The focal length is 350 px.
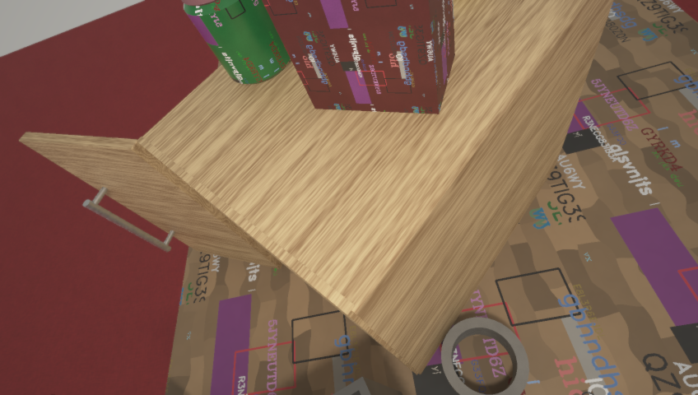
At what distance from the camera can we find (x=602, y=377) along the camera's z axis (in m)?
0.431

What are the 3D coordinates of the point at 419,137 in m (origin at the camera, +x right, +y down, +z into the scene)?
(0.052, -0.044, 0.257)

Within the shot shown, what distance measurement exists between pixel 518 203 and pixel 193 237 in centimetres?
52.1

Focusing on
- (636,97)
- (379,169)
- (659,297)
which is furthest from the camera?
(636,97)

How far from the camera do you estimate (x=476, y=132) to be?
0.245 meters

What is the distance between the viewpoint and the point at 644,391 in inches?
16.28

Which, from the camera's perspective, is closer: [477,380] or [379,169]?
[379,169]

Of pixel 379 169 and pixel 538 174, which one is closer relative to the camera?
pixel 379 169

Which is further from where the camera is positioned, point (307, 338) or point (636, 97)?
point (636, 97)

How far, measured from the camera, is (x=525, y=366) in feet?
1.371

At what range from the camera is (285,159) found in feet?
0.931

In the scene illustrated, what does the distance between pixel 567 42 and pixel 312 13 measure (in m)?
0.218

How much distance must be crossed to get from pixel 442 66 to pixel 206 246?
1.789 feet

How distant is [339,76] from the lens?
26.2 cm

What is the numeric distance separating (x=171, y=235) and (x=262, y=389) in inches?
11.65

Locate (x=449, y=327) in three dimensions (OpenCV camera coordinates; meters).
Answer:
(0.141, 0.184, 0.494)

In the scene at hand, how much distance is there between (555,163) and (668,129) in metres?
0.190

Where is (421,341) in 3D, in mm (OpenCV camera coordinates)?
(80, 159, 387)

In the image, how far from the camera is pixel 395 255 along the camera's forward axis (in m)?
0.215

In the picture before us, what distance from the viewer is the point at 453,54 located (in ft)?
0.937

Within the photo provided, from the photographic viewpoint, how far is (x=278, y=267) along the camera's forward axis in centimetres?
62.6

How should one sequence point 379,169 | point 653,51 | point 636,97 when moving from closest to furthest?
point 379,169 → point 636,97 → point 653,51

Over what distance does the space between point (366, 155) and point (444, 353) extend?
1.037 feet
